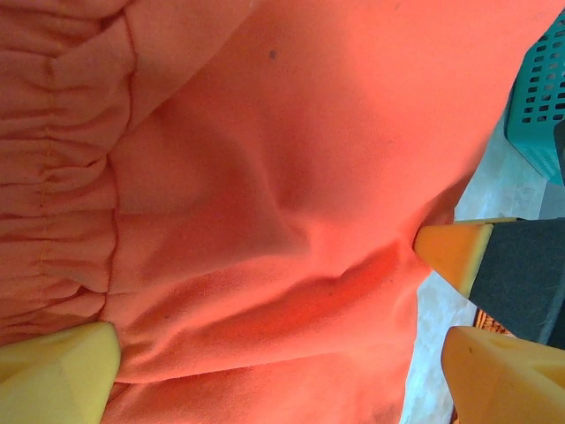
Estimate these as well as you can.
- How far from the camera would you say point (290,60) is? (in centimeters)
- about 10.2 centimeters
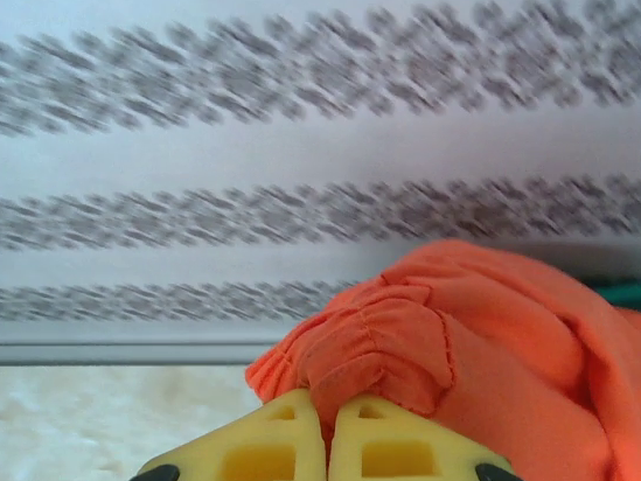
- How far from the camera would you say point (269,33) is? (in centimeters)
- about 27.0 centimeters
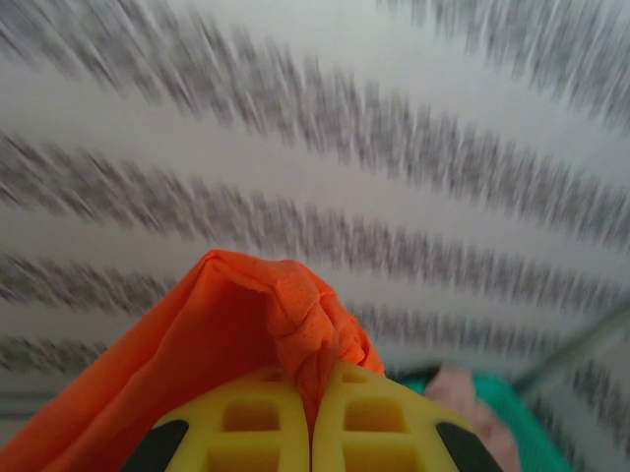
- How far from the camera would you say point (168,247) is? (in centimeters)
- about 40.4 centimeters
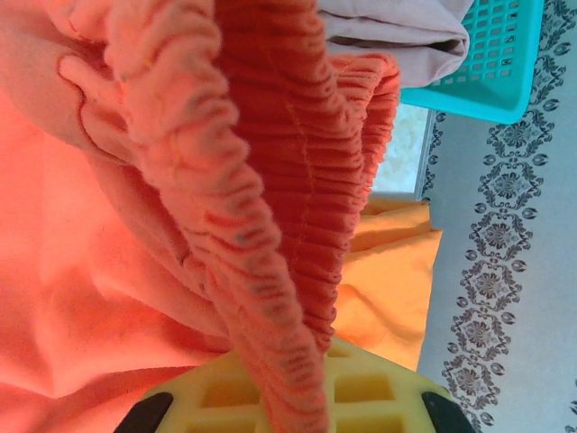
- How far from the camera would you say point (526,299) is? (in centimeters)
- about 37.6 centimeters
